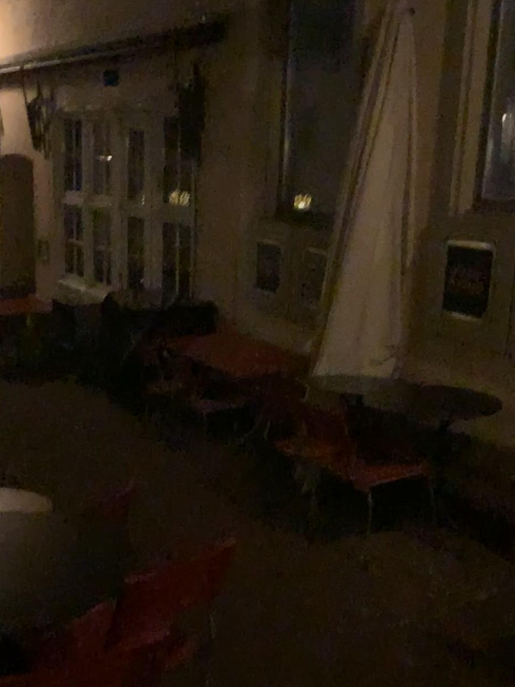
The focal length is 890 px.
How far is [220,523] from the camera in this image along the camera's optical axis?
15.4 feet

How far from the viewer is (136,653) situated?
6.21ft

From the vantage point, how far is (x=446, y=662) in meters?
3.29

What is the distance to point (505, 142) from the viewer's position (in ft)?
16.1

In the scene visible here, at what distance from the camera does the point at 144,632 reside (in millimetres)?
1926

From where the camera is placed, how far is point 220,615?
3713 mm

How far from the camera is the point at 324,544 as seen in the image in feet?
14.6

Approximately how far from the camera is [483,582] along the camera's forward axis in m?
3.97

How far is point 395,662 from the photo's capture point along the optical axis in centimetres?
330

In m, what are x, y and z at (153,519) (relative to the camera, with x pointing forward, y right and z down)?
(4.70, -0.55, 0.93)
